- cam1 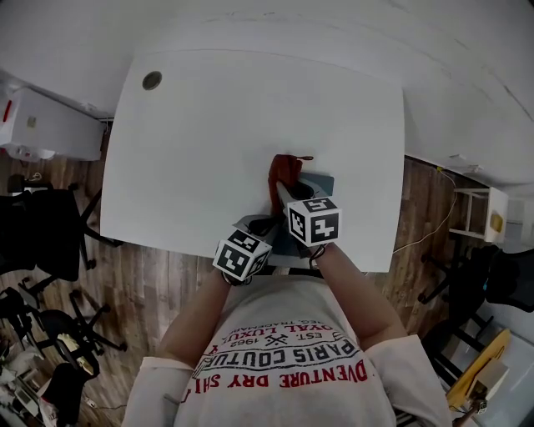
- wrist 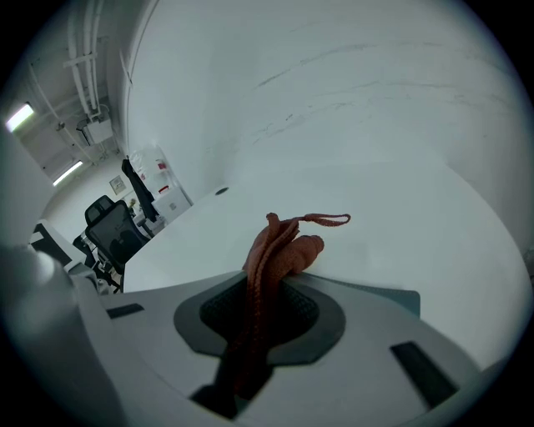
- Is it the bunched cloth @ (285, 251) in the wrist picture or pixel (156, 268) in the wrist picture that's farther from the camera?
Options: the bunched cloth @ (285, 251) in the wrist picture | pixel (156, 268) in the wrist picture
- pixel (156, 268) in the wrist picture
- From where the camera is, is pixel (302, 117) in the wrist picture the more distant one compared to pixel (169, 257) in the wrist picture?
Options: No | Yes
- Yes
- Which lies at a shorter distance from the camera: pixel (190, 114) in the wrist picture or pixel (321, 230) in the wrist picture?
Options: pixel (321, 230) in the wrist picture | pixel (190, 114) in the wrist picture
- pixel (321, 230) in the wrist picture
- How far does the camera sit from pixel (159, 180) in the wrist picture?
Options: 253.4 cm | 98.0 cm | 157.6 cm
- 98.0 cm
